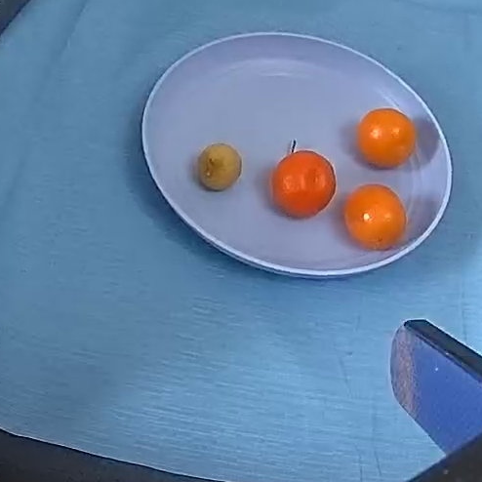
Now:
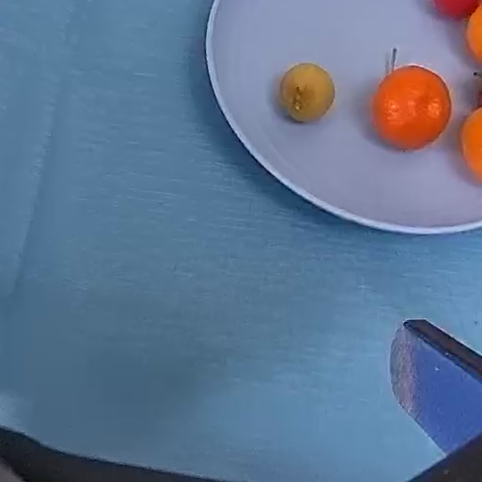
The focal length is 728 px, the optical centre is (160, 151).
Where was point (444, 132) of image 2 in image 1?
[330, 203]
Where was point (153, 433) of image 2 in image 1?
[77, 420]
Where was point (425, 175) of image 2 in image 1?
[313, 235]
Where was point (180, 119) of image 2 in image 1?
[117, 181]
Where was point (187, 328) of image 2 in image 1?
[111, 339]
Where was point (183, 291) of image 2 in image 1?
[110, 310]
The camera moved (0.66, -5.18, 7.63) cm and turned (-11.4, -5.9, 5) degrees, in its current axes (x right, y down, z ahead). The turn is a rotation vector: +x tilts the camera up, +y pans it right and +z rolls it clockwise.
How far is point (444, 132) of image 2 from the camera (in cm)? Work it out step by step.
Match in image 1: (330, 203)
Lens distortion: too large to triangulate
Depth by eye ≈ 32.7 cm
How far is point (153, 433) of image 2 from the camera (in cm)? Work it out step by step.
Match in image 1: (77, 420)
Lens distortion: too large to triangulate
Depth by eye ≈ 28.1 cm
